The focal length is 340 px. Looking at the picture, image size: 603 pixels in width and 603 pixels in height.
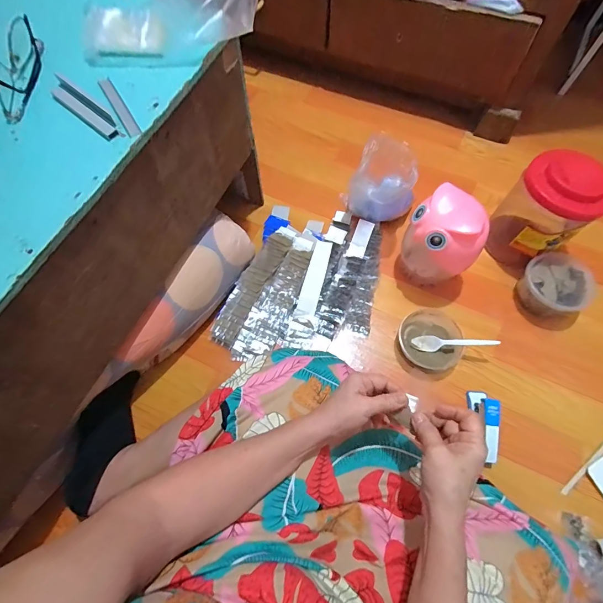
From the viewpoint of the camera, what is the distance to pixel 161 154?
42.4cm

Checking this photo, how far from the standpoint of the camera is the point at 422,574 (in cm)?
33.4

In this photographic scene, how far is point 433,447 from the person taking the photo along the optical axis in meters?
0.371

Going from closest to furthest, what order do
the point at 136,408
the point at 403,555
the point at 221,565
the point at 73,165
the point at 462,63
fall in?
the point at 221,565 < the point at 403,555 < the point at 73,165 < the point at 136,408 < the point at 462,63

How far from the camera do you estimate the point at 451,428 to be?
1.315 feet

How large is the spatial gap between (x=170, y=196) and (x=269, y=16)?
0.642 m

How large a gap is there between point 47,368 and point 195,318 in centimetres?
24.0

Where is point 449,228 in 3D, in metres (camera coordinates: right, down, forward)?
(0.235, -0.115, 0.545)

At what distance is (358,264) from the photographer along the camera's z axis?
0.686m

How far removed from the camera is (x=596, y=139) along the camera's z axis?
0.877 metres

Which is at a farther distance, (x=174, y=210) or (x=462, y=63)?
(x=462, y=63)

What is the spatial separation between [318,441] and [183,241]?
1.191 feet

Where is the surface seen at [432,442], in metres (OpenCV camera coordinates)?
(0.147, 0.159, 0.374)

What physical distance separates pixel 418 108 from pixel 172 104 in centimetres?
67.4

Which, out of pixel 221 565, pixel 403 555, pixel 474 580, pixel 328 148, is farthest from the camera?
pixel 328 148

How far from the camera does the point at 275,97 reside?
91.5 cm

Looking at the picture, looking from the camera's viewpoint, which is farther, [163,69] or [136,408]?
[136,408]

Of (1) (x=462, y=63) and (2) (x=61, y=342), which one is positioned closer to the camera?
(2) (x=61, y=342)

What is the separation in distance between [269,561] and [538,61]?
3.192ft

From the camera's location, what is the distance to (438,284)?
2.288ft

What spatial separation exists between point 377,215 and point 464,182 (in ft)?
0.882

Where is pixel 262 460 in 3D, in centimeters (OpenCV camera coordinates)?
(-4.4, 17.9, 37.2)

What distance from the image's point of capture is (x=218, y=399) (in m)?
0.472
